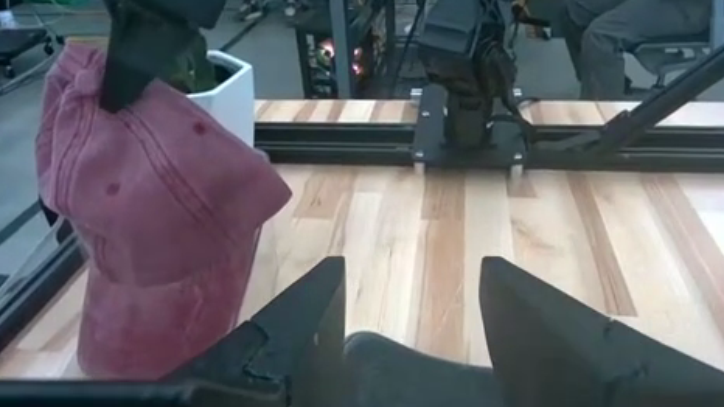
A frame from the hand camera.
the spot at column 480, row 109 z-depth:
21.1 in
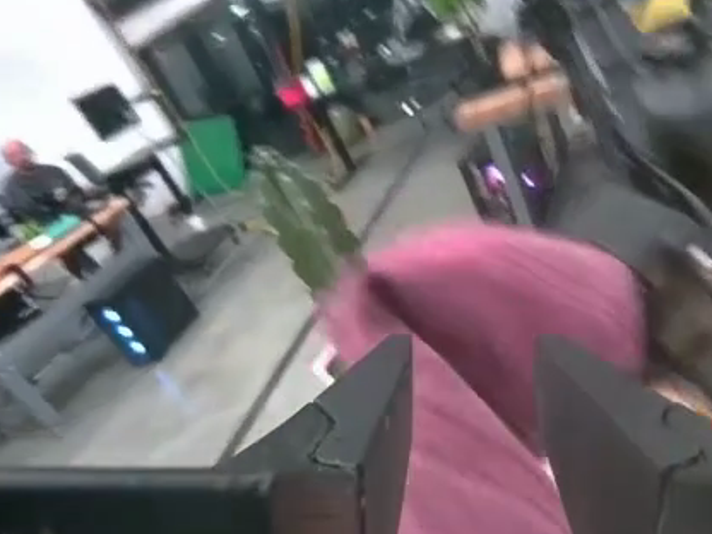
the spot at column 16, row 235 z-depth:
136.0 in
